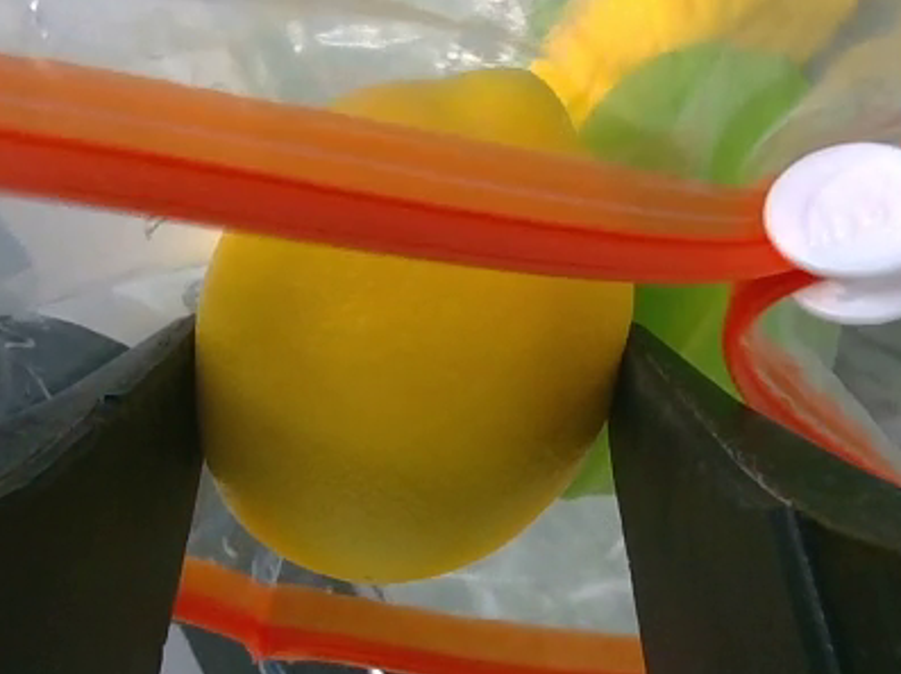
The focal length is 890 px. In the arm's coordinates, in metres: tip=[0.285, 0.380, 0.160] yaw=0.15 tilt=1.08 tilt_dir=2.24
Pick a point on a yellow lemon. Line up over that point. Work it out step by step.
Yellow lemon: pixel (400, 409)
Going straight down, the gripper lands at: (772, 291)
Error right in the picture ~ 0.024 m (measured in the arm's xy plane; from this camera angle, the point appears left of the landing spot)
Error up in the picture ~ -0.005 m
Picture right, in the arm's axes = (cos(yaw), sin(yaw)) = (cos(0.15), sin(0.15)) = (0.989, 0.149)
Picture up, in the arm's axes = (-sin(yaw), cos(yaw)) = (-0.149, 0.989)
Move = error right * picture right + error up * picture up = 0.024 * (0.989, 0.149) + (-0.005) * (-0.149, 0.989) = (0.024, -0.001) m
Goal = tip + move = (0.285, 0.380) + (0.024, -0.001) = (0.309, 0.379) m
Length of the move = sqrt(0.024**2 + (-0.001)**2) = 0.024 m
Lined up before the move (within 0.02 m)? 0.024 >= 0.02, so no
